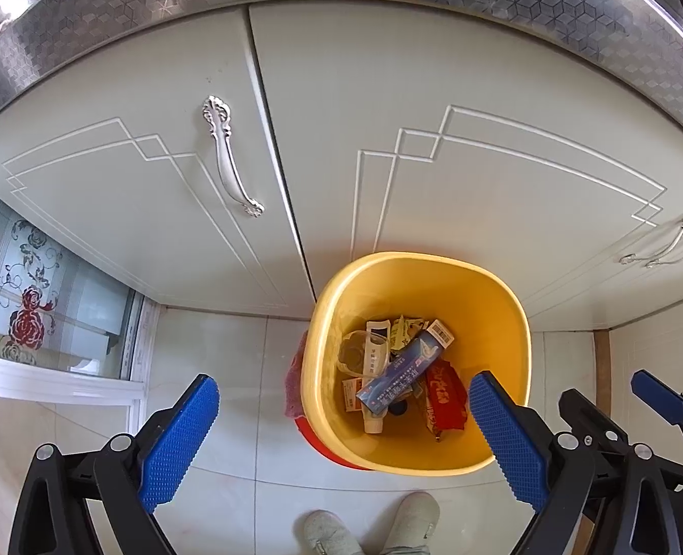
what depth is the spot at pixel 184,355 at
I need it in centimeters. 73.0 centimeters
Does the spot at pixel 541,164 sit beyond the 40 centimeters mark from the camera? No
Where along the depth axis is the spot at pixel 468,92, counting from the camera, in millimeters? 136 millimeters
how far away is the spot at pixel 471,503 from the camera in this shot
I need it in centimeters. 59.7 centimeters
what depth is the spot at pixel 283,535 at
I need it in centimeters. 57.6 centimeters
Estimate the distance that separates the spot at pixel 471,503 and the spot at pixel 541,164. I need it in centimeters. 80.8 centimeters
